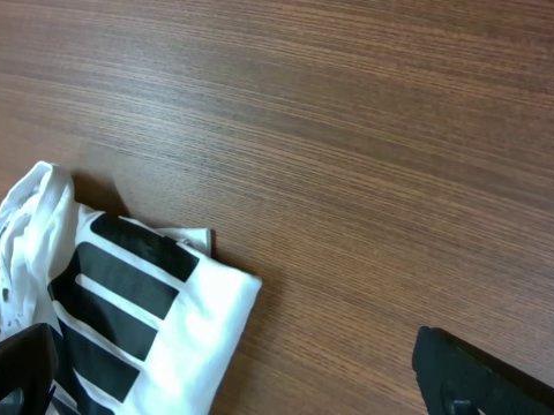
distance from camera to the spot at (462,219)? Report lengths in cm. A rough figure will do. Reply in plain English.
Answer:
From the lens, the spot at (462,219) is about 25 centimeters away.
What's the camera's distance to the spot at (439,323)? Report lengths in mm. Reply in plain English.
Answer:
The estimated depth of the spot at (439,323) from the camera is 257 millimeters.
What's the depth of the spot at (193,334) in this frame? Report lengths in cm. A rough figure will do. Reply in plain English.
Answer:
The distance from the camera to the spot at (193,334) is 25 centimeters.
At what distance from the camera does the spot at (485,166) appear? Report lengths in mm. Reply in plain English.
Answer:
The spot at (485,166) sits 250 millimeters from the camera.
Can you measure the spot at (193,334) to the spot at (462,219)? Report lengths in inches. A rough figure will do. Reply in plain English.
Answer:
In the real scene, the spot at (193,334) and the spot at (462,219) are separated by 8 inches, point to point.
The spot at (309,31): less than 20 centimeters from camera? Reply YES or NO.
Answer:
NO
